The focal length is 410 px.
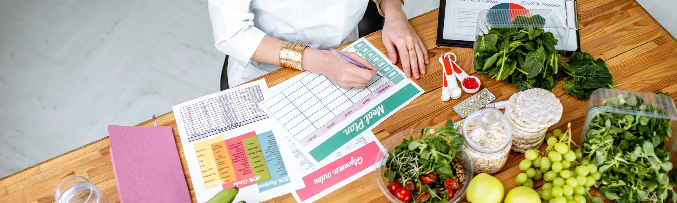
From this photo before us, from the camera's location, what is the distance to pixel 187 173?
0.97 m

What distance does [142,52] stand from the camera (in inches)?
94.4

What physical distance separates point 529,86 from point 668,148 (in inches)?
11.6

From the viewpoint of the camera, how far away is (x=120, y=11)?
2.57 metres

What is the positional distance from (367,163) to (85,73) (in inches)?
81.5

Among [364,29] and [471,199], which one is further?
[364,29]

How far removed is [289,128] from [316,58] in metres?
0.21

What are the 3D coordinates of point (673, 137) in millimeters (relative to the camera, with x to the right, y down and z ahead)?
(671, 73, 821)

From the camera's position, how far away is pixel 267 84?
110 centimetres

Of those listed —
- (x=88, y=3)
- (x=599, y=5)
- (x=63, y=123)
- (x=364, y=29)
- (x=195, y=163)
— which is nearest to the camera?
(x=195, y=163)

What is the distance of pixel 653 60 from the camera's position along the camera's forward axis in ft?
3.43

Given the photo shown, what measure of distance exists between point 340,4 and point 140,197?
715 millimetres

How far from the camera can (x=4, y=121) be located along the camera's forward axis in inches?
87.3

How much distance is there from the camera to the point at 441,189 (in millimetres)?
810

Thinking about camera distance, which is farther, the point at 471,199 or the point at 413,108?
the point at 413,108

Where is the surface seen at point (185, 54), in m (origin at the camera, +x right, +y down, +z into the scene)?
(-0.89, -0.27, 2.39)

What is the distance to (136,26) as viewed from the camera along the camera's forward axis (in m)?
2.50

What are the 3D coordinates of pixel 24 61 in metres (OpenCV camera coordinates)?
(-1.83, -0.23, 2.38)

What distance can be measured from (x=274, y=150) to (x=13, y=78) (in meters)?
2.18

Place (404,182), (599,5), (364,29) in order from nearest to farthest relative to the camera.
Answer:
(404,182) < (599,5) < (364,29)

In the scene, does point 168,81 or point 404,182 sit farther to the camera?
point 168,81

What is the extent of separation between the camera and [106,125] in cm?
217

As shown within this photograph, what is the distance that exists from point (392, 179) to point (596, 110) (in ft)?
1.43
